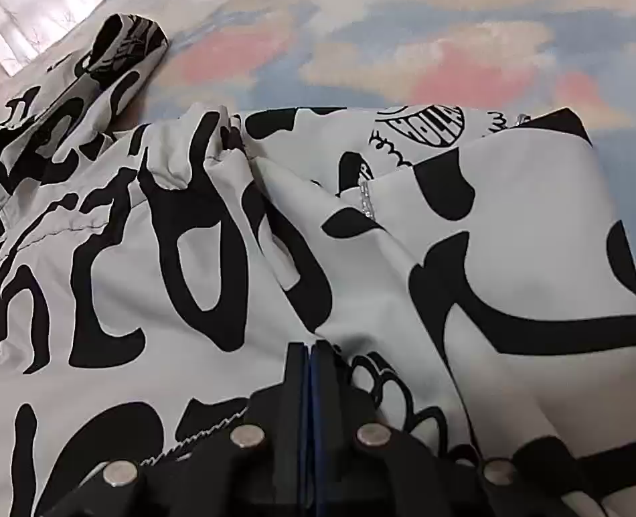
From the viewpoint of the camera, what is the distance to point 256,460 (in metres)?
0.072

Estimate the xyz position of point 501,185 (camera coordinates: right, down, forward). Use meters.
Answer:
(0.057, -0.022, 0.117)

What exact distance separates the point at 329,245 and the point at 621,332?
8.9 cm

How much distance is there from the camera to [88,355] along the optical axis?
5.80 inches

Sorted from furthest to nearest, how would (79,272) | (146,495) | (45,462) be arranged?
1. (79,272)
2. (45,462)
3. (146,495)

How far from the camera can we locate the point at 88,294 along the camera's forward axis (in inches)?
6.33

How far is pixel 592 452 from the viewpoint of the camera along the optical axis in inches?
2.88

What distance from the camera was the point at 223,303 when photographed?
0.446 ft

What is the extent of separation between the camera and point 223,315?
0.441 feet

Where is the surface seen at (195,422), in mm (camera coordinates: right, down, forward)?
(-38, 52, 118)

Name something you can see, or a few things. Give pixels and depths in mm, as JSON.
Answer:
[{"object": "sleeve", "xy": [523, 254], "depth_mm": 104}, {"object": "jacket", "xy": [149, 294], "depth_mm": 147}]

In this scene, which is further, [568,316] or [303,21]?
[303,21]

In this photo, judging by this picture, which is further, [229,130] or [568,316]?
[229,130]

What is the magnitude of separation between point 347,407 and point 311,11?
0.273 m

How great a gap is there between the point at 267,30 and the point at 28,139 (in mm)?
210

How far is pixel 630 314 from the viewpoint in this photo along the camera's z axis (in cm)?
8.2

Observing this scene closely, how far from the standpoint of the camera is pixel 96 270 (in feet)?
0.535

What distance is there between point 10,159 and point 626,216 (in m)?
0.381
